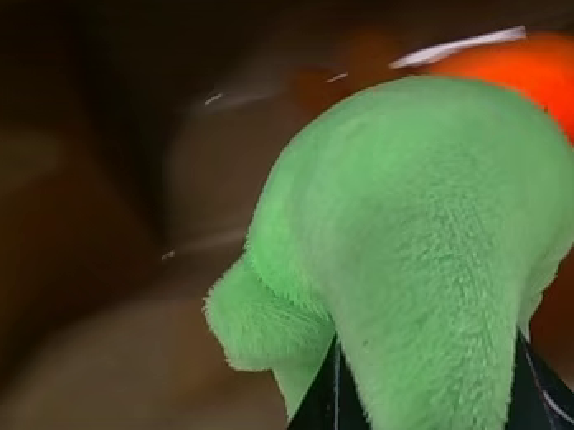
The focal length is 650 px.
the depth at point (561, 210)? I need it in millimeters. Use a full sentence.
Looking through the camera, point (561, 210) is about 93 mm away.
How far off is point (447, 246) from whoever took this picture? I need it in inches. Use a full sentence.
Seen from the camera, point (447, 246) lies at a depth of 2.7 in.
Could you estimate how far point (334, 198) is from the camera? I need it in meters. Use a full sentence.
The distance between the lens and point (334, 198) is 0.084 m.
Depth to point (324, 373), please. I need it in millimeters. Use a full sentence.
Relative to the camera, point (324, 373) sits at a depth of 74 mm.
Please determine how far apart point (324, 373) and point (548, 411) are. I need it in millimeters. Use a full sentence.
distance from point (324, 373) to point (548, 411) is roughly 25 mm
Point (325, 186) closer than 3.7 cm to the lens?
no
